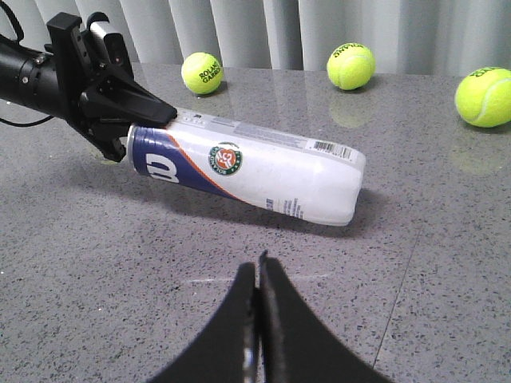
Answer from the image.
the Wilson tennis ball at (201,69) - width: 66 millimeters
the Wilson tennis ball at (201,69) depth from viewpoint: 635 millimeters
